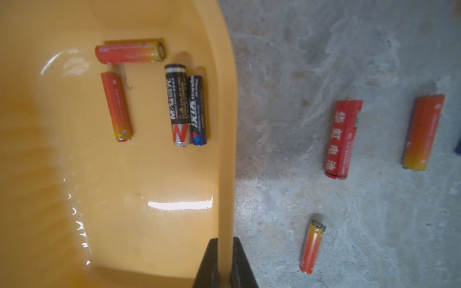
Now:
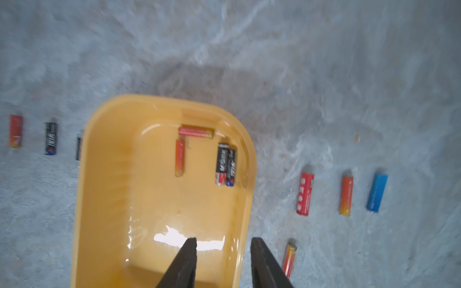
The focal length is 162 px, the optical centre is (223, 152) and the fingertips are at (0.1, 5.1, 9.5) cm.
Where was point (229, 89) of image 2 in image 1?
out of view
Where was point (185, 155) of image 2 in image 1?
[127, 101]
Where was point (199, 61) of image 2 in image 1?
out of view
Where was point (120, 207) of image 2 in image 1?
[52, 198]
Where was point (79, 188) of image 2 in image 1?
out of view
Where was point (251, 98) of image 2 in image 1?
out of view
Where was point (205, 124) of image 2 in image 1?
[146, 32]
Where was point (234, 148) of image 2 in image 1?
[199, 72]
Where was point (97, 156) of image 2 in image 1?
out of view
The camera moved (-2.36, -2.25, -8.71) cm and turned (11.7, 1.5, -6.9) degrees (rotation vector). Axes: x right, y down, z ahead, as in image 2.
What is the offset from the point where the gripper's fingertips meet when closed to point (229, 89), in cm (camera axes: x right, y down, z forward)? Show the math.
In image 1: out of view, so can't triangulate
Depth by eye ≈ 20.4 cm
Right of the camera ≈ 0.8 cm
Down from the camera ≈ -7.4 cm
From the fingertips = (right, down, depth) - fingertips = (0.8, -7.4, 20.4) - (0.1, 5.1, 9.5) = (0.7, -12.5, 10.9) cm
Between the fingers? no
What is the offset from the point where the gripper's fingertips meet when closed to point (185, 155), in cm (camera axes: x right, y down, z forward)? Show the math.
In image 1: (127, 101)
Lens distortion: small
Corrected for the turn = (127, 101) rotated by (-11.7, -1.5, 6.9) degrees = (131, 124)
Parallax in x = 131 - 185 = -54 px
Pixels from centre = 131 - 223 = -92 px
Depth = (focal length · move right - pixels from centre · move ahead) / parallax = (162 · (-2.36) - (-92) · (-8.71)) / (-54) = (-382.32 - 801.32) / (-54) = -1183.64 / (-54) = 21.9 cm
Right of the camera = (x - centre x) · depth / focal length = (185 - 223) · 21.9 / 162 = -5.1 cm
Down from the camera = (y - centre y) · depth / focal length = (155 - 152) · 21.9 / 162 = 0.4 cm
From the fingertips = (right, down, depth) - fingertips = (-5.1, 0.4, 21.9) - (0.1, 5.1, 9.5) = (-5.2, -4.7, 12.4) cm
Between the fingers? no
